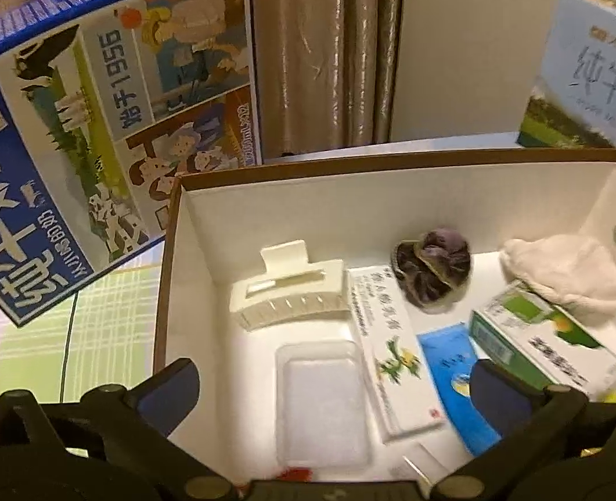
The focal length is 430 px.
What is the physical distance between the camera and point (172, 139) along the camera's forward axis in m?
0.32

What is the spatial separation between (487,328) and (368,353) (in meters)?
0.09

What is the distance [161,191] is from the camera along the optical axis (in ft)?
1.13

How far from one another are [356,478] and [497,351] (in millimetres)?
132

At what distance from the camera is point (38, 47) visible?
20.2 centimetres

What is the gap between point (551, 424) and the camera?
0.243ft

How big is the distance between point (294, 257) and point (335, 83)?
1.08m

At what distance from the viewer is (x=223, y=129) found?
1.131 feet

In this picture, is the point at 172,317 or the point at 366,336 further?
the point at 366,336

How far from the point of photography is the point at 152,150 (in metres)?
0.31

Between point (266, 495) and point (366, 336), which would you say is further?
point (366, 336)

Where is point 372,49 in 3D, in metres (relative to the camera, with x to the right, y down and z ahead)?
(0.180, -0.587, 1.157)

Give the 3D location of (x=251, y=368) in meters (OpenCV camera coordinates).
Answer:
(-0.042, 0.084, 0.302)

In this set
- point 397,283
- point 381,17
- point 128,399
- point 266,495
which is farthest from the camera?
point 381,17

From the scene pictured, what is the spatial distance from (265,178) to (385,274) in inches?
4.54

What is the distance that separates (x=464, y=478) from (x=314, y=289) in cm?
23.9

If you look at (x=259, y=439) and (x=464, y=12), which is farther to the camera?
(x=464, y=12)

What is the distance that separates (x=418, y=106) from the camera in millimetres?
1152

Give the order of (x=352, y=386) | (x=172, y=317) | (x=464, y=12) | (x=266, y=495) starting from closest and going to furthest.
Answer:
(x=266, y=495) → (x=172, y=317) → (x=352, y=386) → (x=464, y=12)

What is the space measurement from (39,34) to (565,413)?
0.30 meters

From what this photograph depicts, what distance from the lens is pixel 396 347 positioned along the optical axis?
0.917 feet

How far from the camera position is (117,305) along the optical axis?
33.9cm

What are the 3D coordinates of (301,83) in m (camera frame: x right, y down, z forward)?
(-0.027, -0.537, 1.329)
